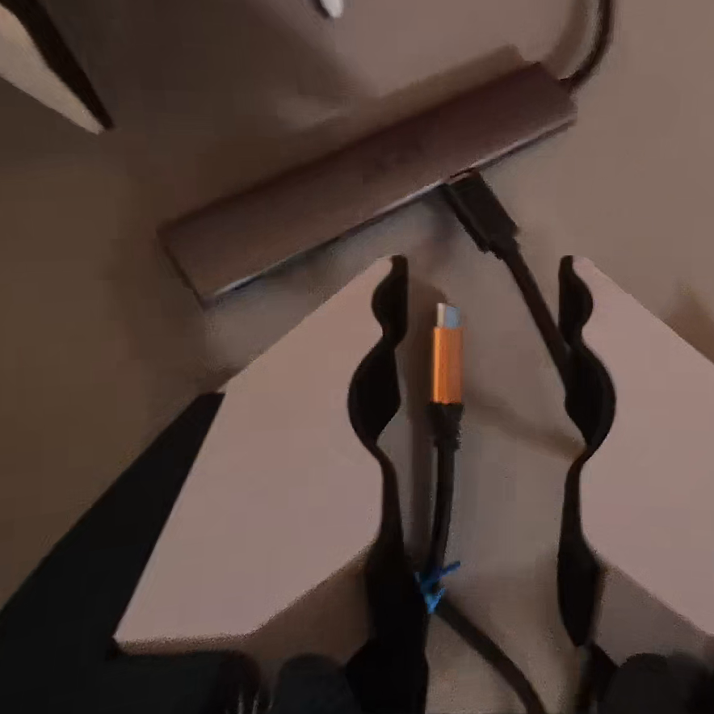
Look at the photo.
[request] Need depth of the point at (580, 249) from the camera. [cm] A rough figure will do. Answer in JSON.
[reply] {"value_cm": 19}
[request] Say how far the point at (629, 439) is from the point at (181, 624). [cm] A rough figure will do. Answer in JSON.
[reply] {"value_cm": 6}
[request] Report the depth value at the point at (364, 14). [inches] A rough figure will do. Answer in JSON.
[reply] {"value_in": 7}
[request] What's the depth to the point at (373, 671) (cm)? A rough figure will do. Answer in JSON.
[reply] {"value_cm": 17}
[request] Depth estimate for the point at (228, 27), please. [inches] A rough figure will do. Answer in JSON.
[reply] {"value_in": 7}
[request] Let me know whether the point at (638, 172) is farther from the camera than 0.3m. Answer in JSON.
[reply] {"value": false}
